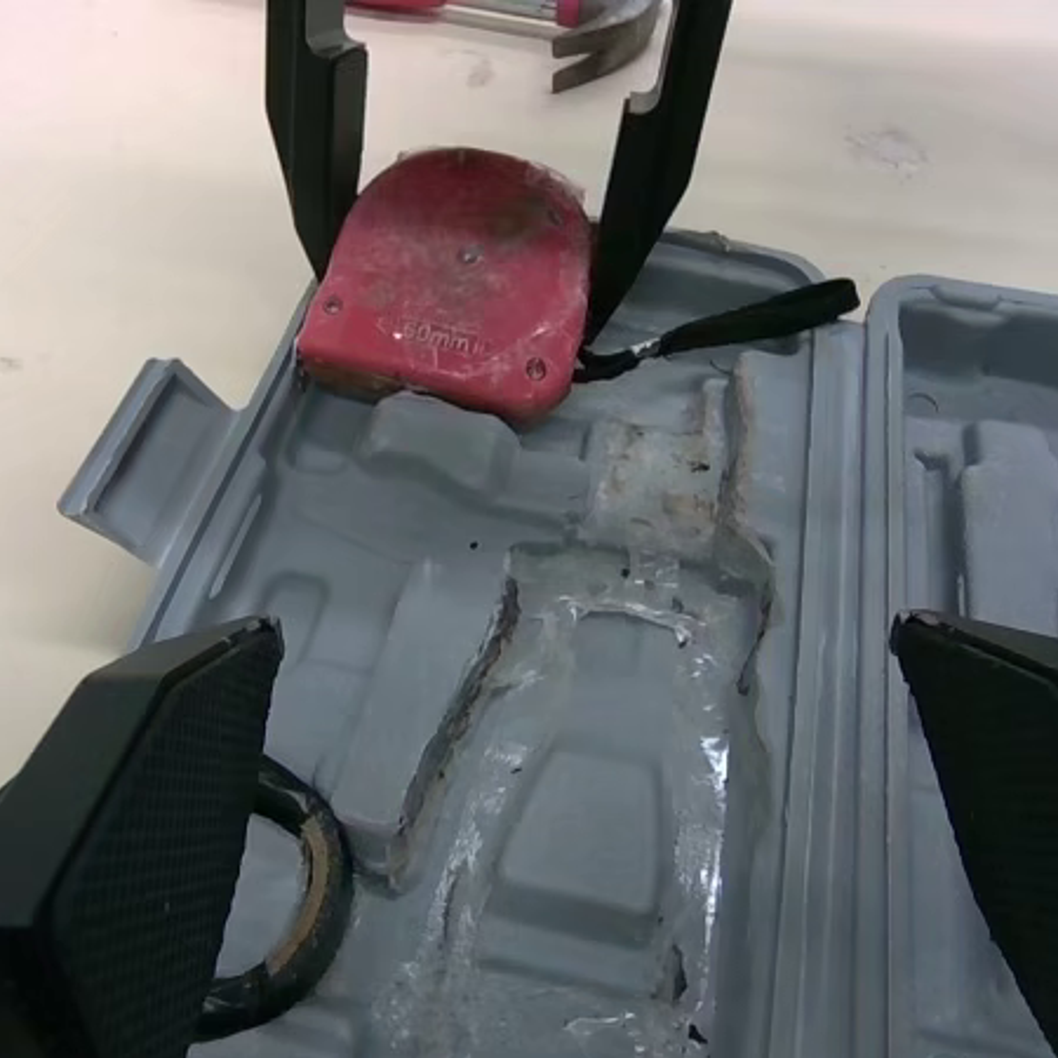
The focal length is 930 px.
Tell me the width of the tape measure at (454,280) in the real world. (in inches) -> roughly 2.2 inches
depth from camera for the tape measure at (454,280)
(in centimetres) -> Estimated at 19.8 centimetres.
